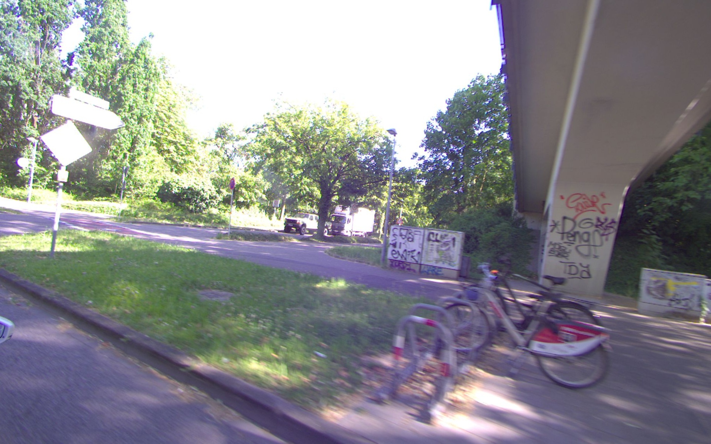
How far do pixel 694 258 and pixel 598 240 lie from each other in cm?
946

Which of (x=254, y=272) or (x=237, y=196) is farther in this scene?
(x=237, y=196)

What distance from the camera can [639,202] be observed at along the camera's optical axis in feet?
52.5

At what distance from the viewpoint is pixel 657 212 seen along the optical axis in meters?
16.4

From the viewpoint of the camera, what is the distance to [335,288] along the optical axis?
7194mm

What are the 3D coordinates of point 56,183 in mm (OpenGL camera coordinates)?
(-25341, 3938, -30784)

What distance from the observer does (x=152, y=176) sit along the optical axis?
31.2 meters

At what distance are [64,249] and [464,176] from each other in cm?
1763

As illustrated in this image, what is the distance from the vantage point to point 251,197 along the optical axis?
36.7 metres

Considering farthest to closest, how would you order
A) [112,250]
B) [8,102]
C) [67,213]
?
1. [8,102]
2. [67,213]
3. [112,250]

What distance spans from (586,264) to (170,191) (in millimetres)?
30949

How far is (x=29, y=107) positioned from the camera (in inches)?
1132

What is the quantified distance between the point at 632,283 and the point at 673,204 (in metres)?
3.86

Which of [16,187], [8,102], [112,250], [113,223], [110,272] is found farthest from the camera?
[16,187]

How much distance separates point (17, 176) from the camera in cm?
2925

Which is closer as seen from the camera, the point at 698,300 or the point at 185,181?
the point at 698,300

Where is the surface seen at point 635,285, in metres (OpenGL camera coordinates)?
(9.68, -1.81, -12.70)

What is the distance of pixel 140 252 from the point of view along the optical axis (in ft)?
29.3

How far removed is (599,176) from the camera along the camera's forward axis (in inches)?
345

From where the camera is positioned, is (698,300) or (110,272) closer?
(110,272)

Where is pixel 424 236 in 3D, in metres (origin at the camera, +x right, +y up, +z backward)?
(2.14, -0.16, -11.58)

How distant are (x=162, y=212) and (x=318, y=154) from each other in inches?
544

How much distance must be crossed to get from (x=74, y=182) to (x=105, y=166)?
2.81 meters
